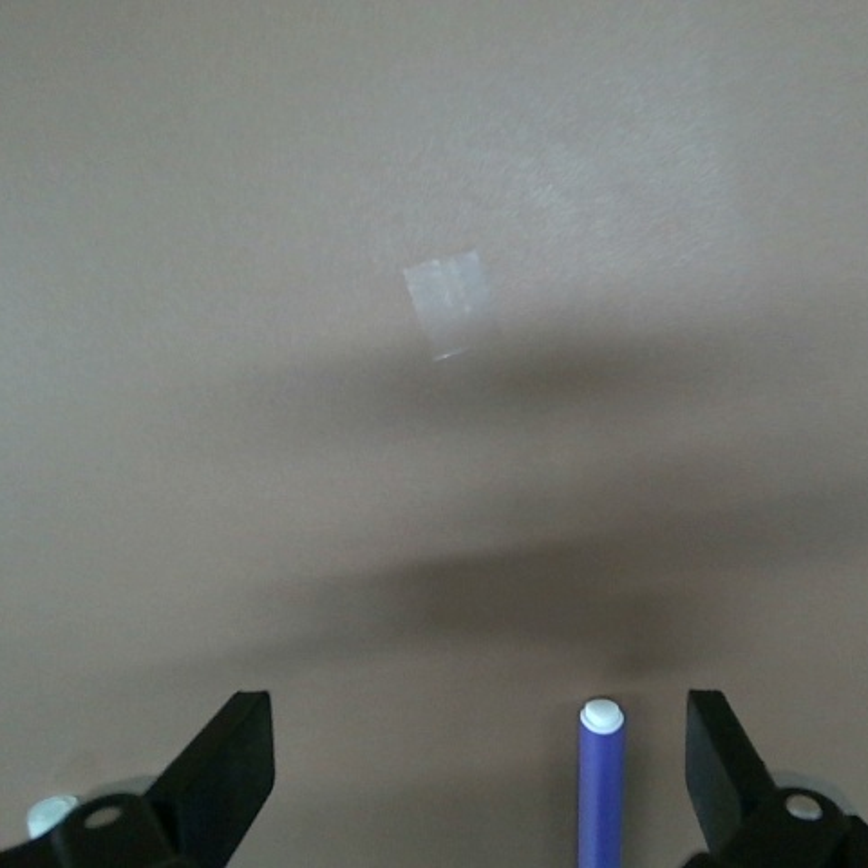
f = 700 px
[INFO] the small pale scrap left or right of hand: left
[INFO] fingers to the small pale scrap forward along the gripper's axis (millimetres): 65
